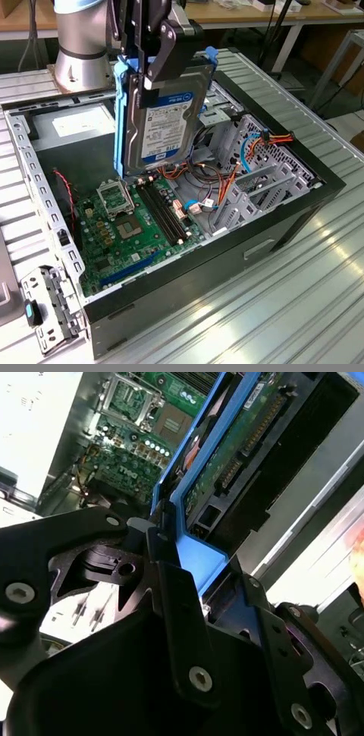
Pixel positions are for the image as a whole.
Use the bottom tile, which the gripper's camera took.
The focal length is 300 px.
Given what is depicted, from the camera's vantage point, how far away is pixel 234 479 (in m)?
0.125

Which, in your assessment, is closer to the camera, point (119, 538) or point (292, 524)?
point (119, 538)

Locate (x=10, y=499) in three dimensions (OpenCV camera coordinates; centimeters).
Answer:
(-16.1, -5.1, 27.3)

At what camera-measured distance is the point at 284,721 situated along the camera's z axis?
69 millimetres

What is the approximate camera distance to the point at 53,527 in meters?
0.090

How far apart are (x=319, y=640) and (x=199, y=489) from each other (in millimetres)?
83

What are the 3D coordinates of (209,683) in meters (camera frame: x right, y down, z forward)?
(0.006, 0.029, 0.067)

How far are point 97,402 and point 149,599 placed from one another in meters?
0.348

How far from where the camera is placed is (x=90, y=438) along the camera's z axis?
38.7 cm

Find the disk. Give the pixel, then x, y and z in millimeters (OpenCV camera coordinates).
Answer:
[241, 448], at (24, -42, 119)

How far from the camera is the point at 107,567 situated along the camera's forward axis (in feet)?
0.352

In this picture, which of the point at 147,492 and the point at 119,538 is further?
the point at 147,492

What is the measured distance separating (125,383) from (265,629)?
34.7cm

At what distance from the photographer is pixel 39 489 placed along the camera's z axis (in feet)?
0.914

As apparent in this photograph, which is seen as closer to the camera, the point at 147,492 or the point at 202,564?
the point at 202,564

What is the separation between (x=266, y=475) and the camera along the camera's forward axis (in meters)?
0.121

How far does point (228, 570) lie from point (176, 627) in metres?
0.068

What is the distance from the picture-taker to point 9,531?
0.262 ft
